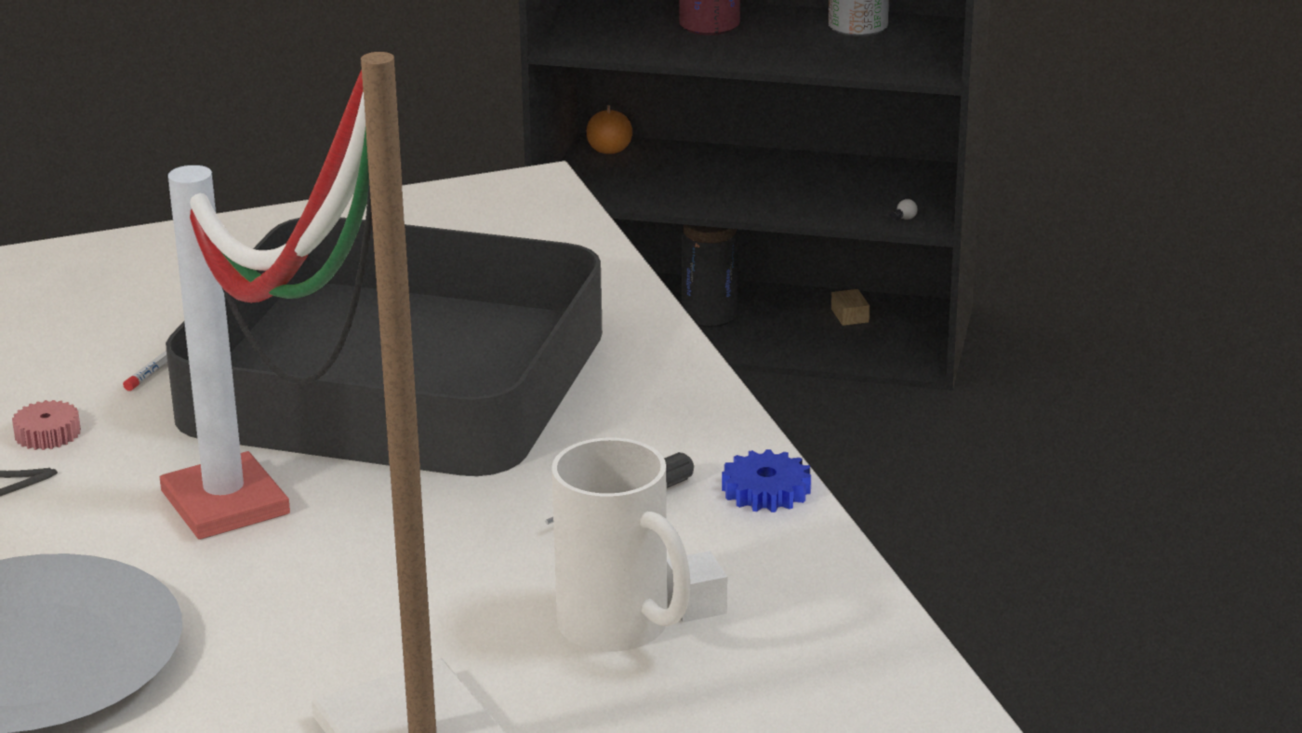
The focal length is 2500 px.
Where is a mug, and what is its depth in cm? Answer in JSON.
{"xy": [615, 545], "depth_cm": 146.4}
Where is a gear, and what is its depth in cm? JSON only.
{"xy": [46, 424], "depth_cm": 171.8}
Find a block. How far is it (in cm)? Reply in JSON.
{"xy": [702, 587], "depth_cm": 151.9}
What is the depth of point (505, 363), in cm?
181.4
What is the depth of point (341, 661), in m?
1.493
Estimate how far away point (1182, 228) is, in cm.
354.8
